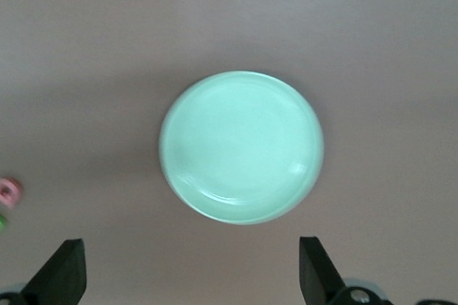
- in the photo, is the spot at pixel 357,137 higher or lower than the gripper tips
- higher
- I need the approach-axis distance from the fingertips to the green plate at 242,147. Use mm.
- ~311 mm
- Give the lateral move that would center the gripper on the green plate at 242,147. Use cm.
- right: 4.8 cm
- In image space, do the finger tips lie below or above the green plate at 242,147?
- below
